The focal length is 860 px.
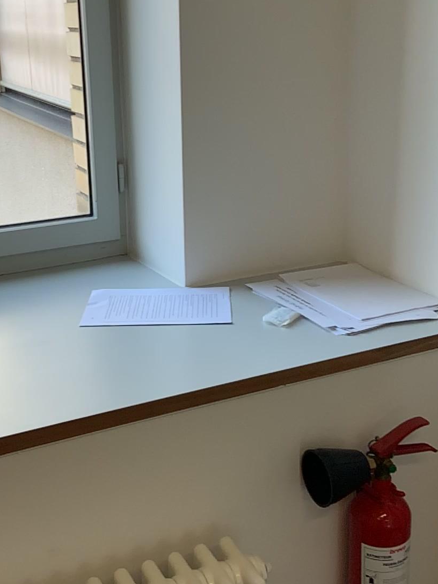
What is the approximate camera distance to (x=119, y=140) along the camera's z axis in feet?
6.67

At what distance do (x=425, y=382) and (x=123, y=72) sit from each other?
3.16ft

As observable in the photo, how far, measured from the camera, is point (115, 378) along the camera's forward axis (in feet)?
4.61

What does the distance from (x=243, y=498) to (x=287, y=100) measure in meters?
0.85

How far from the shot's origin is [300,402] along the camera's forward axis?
151cm

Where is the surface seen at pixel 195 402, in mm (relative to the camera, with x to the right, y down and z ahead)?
(-38, 177, 1385)

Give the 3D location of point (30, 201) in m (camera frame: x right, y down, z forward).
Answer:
(-0.93, -0.45, 4.18)

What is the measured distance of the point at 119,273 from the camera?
196 cm

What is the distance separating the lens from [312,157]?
1917 millimetres

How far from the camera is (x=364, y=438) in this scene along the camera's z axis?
160 centimetres

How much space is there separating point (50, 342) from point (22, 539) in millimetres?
377

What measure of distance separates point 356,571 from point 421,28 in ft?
3.36

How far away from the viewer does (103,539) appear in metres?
1.39

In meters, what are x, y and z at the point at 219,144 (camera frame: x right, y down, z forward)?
(0.00, -0.31, 1.80)

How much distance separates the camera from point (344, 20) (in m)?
1.84

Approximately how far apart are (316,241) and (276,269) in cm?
12

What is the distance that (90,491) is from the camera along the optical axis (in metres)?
1.36
